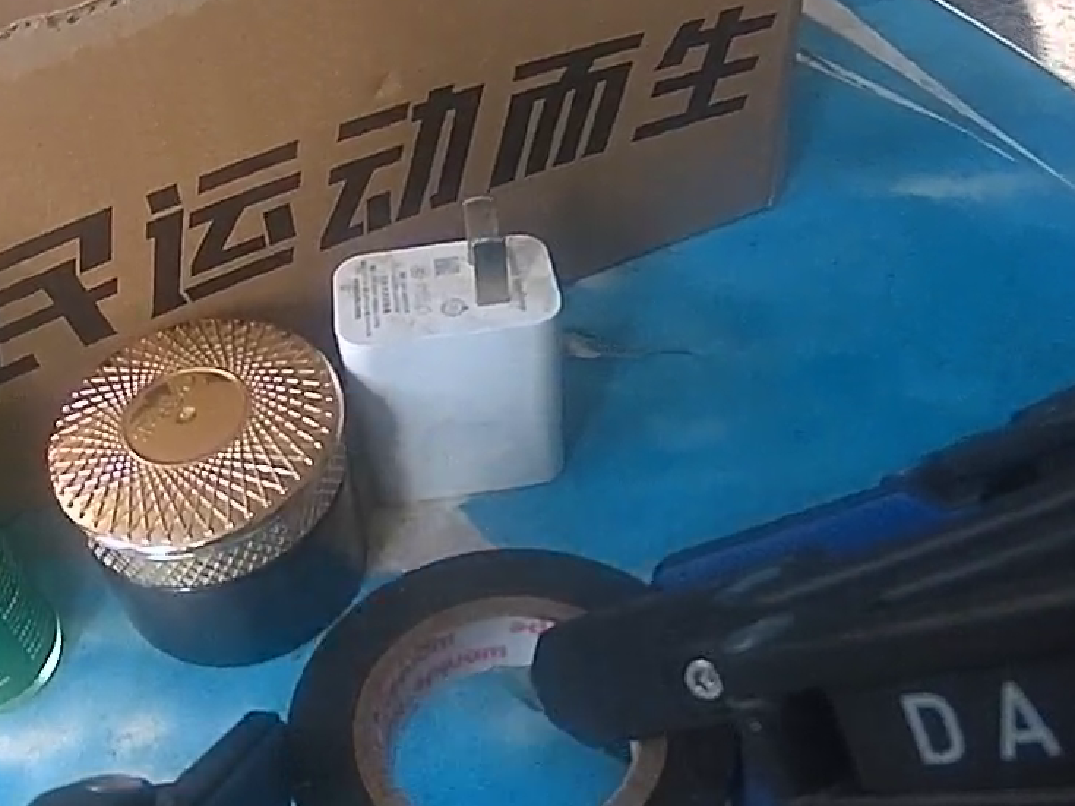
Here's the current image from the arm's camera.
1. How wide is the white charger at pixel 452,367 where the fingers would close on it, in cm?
4.2 cm
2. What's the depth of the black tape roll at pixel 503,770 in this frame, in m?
0.200 m
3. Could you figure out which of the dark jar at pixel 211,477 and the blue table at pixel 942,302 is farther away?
the blue table
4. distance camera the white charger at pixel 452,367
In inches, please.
8.4 in
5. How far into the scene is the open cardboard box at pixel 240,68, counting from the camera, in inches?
7.6 in
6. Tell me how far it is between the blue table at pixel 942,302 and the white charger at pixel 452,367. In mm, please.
148 mm
